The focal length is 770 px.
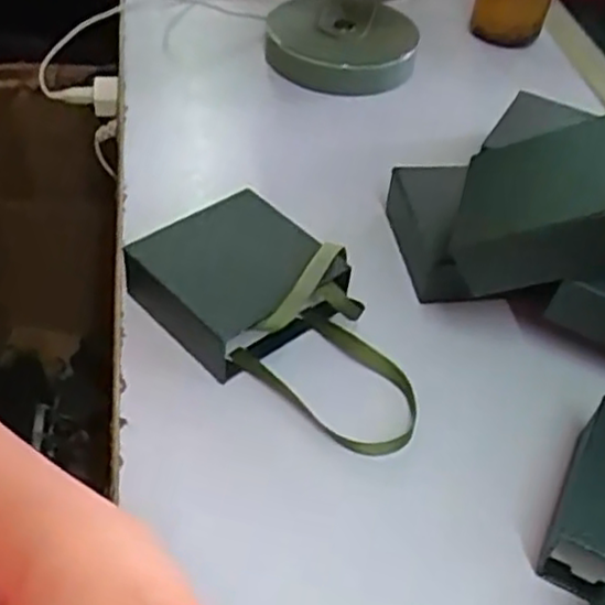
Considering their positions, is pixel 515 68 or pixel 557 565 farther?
pixel 515 68

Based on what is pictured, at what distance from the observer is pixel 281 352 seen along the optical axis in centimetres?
43.1

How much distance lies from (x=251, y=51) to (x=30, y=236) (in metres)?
0.665

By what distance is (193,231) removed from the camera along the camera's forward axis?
0.454 m

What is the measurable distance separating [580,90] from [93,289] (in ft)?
2.610

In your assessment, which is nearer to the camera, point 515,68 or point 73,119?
point 515,68

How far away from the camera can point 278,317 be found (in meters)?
0.403

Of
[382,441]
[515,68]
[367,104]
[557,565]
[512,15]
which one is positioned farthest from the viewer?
[512,15]

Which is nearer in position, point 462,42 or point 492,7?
point 462,42

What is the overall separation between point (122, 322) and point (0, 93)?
0.700 meters

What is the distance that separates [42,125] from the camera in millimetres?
1047

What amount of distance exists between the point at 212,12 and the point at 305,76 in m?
0.107

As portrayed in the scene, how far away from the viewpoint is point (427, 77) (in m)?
0.670

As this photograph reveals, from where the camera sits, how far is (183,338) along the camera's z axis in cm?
42.0

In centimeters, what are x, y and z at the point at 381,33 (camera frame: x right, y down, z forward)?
(6.5, -22.2, 64.7)

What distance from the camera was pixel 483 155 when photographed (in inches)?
19.09

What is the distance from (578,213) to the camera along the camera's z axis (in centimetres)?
37.5

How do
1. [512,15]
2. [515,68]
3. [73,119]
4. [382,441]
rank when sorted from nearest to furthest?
[382,441] → [515,68] → [512,15] → [73,119]

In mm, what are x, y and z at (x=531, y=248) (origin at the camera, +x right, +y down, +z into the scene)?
(116, -27, 394)

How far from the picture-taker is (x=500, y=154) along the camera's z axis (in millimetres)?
472

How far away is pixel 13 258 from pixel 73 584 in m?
1.060

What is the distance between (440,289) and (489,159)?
0.089 meters

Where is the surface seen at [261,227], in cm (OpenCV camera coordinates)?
(-2.4, -4.4, 45.3)
